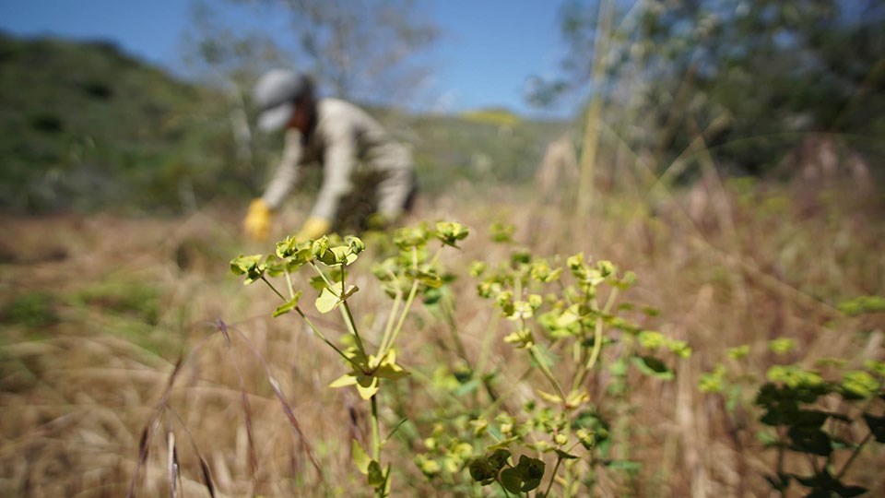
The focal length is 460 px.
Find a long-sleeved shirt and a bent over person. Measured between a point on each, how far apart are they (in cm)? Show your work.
Long-sleeved shirt: pixel (337, 156), depth: about 185.7 cm
Bent over person: pixel (330, 150), depth: about 191.6 cm
Gap in the image plane: about 5.6 cm
Depth gap = 191.6 - 185.7 = 5.9 cm
Straight-line distance = sqrt(gap in the image plane^2 + depth gap^2) = sqrt(5.6^2 + 5.9^2) = 8.1 cm
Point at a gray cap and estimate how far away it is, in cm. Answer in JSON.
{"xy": [277, 97], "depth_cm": 184.3}
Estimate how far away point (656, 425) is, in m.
0.79
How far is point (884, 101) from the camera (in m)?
2.15
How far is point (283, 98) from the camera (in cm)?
185.0
